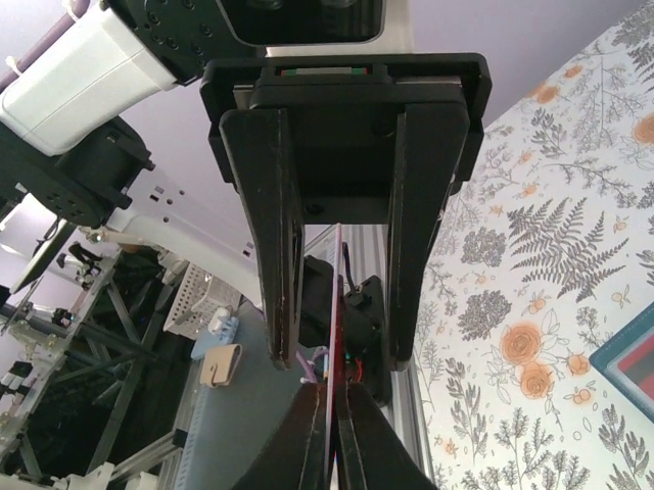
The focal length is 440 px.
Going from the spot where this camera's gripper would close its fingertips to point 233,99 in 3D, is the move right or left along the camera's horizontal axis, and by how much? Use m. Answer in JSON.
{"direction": "left", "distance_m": 0.036}

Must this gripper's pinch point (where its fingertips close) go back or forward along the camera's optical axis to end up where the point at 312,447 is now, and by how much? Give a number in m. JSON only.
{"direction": "back", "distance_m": 0.030}

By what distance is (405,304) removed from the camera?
123 mm

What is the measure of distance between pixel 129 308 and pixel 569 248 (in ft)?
12.059

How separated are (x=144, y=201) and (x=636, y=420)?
0.433 m

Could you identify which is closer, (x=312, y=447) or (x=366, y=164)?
(x=312, y=447)

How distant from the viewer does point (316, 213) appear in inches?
7.38

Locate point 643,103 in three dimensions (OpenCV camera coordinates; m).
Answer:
(0.328, -0.147, 0.449)

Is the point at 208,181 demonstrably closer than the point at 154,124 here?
No

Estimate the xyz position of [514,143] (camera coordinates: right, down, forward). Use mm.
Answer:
(246, -133, 573)

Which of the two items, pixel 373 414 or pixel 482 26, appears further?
pixel 482 26

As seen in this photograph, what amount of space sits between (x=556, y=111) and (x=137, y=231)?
508 mm

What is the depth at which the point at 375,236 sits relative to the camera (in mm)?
714

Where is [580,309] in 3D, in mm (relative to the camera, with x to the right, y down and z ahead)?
(223, 57, 381)

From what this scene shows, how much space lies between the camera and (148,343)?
11.313 ft

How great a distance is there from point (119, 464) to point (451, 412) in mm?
812

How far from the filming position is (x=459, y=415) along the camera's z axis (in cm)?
41.6

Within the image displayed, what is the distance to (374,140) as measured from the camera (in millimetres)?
153

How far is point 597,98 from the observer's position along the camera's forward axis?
0.502 m

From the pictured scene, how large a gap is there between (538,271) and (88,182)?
429mm

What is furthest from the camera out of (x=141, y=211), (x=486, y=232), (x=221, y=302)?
(x=221, y=302)

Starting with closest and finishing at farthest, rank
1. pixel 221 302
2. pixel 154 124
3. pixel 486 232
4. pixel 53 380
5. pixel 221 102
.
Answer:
pixel 221 102 < pixel 486 232 < pixel 154 124 < pixel 221 302 < pixel 53 380

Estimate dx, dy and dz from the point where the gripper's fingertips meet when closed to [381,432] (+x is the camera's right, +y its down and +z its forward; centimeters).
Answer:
(0.6, -0.6, -2.8)

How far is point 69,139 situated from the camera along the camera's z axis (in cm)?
33.8

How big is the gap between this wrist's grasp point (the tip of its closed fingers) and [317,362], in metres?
0.547

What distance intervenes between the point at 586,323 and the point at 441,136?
319 millimetres

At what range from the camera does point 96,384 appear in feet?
10.716
